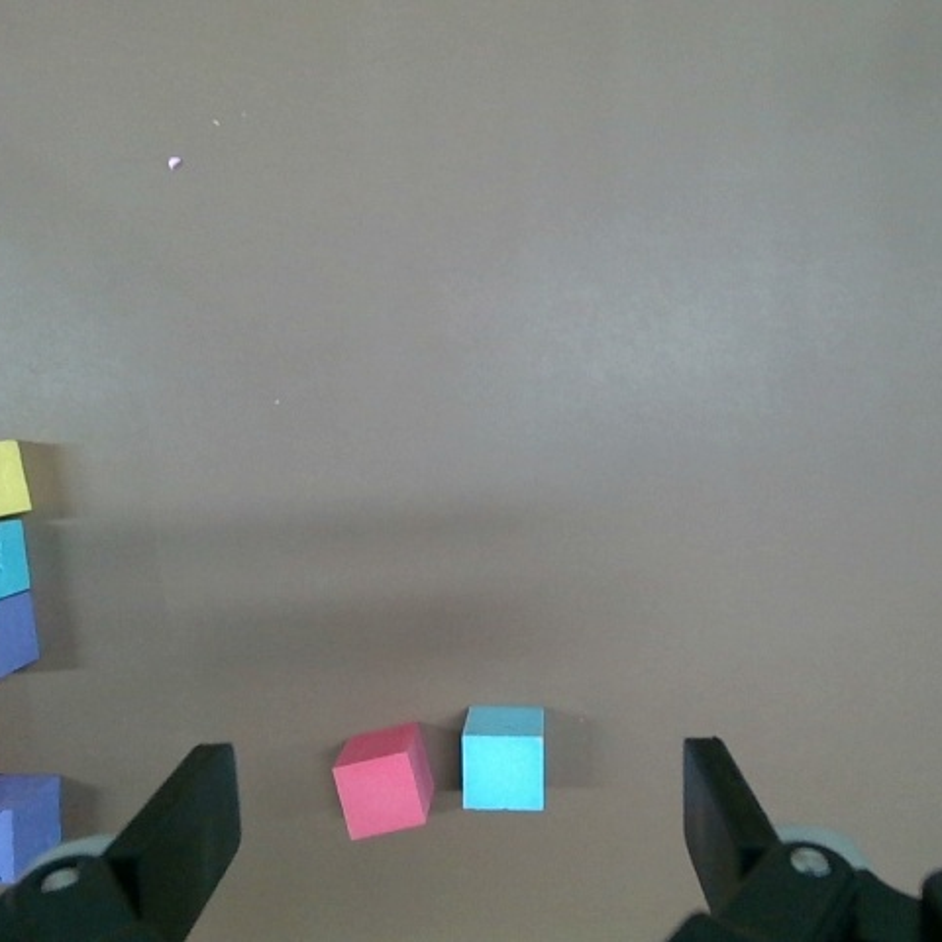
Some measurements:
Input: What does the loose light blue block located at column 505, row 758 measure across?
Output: ~0.062 m
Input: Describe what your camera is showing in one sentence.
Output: Several coloured blocks sit on a plain grey-brown surface, some cut off at the left edge, with two dark gripper fingers at the bottom corners.
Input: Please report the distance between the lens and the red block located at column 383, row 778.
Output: ~0.574 m
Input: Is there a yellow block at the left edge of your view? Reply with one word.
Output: Yes
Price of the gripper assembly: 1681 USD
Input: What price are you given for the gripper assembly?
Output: 1681 USD
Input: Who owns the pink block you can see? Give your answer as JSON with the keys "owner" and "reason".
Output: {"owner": null, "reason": "The photo doesn't show who owns the pink block."}
